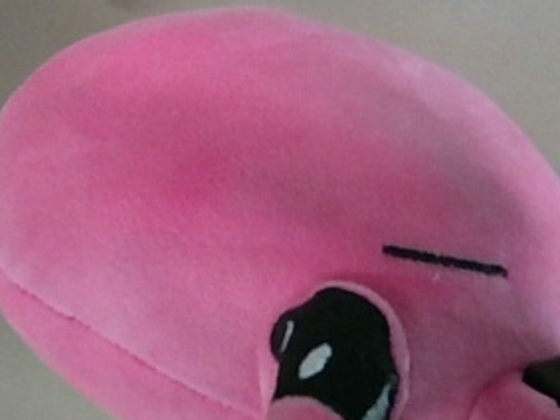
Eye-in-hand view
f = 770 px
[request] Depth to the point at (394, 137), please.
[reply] 17.5 cm
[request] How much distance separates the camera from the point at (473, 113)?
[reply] 18.7 cm
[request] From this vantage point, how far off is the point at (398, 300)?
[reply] 16.4 cm
